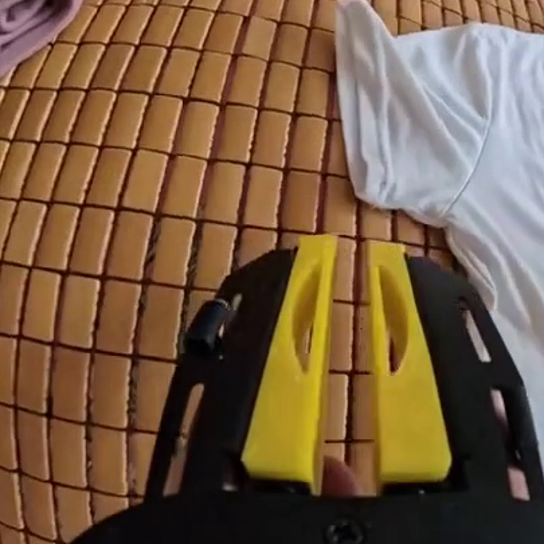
1. The point at (x=285, y=117) is how far from the point at (x=293, y=173) in mm? A rough figure will do. Number only.
38
2. The point at (x=372, y=202) is how far from the point at (x=62, y=117) in mm? A rough figure will do. Number only.
198
3. The point at (x=106, y=285) is how far from the point at (x=410, y=211) in mm? A rough figure will do. Number only.
176
4. depth from camera for the point at (x=410, y=211)
In mm, please. A rough figure will do. Number only.
214
5. distance camera the point at (x=372, y=202)
In mm, please. A rough figure will do. Number only.
212
6. Give me the range from the camera to the point at (x=289, y=124). In mm, please. A rough figure will do. Number only.
219
7. camera to the point at (x=62, y=117) distance pls
In mm, please. A rough figure will do. Number only.
209
